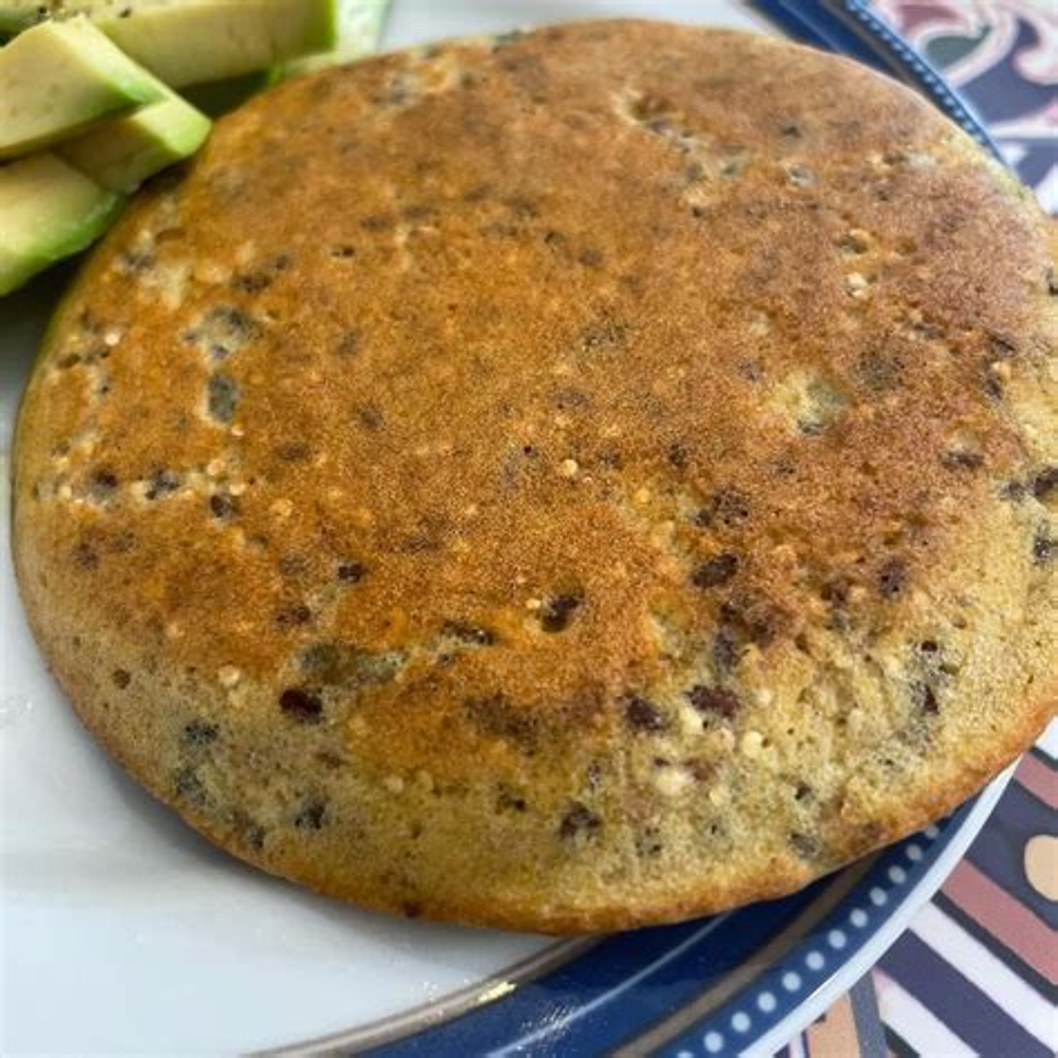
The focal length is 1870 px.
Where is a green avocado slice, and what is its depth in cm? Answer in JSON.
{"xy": [139, 143], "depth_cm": 34.4}
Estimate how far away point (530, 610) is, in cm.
28.3
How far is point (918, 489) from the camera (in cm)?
29.0
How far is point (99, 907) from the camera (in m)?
0.28
